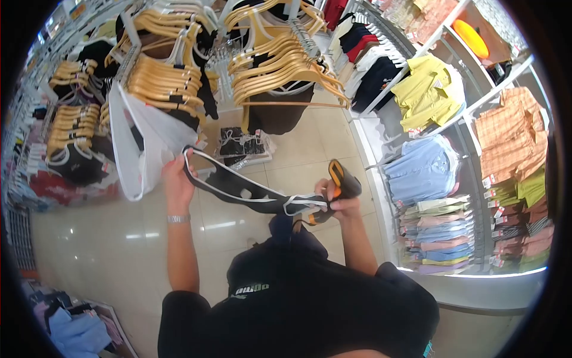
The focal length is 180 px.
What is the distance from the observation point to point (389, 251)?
4.466ft

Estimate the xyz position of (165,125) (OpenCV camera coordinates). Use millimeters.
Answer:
(-362, -166, 482)

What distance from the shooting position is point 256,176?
1.43m

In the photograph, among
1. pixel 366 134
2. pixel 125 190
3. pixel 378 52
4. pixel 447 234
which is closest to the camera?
pixel 125 190

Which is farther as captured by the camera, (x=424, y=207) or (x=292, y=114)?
(x=424, y=207)

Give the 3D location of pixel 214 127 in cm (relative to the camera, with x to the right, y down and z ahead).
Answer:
(-48.8, -37.2, 127.3)

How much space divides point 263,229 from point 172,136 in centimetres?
100.7

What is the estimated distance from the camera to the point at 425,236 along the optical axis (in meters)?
0.90

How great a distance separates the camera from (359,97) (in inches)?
57.00

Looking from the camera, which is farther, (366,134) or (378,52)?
(366,134)

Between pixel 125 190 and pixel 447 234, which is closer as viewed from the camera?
pixel 125 190

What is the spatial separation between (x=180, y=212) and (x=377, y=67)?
1.56 meters

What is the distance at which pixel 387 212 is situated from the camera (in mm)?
1409

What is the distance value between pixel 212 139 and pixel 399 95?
1.48 metres

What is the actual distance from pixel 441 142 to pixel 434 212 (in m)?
0.45

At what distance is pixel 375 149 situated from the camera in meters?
1.51

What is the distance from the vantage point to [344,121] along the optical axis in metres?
1.65

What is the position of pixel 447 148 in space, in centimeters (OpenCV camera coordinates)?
(107.4, -18.8, 79.0)

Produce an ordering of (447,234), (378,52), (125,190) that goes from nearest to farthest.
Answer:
1. (125,190)
2. (447,234)
3. (378,52)

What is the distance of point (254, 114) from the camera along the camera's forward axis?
0.78 meters

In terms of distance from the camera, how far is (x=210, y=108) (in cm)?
78.4

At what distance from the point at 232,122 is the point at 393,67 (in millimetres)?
1401

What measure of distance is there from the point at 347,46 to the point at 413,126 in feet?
2.98
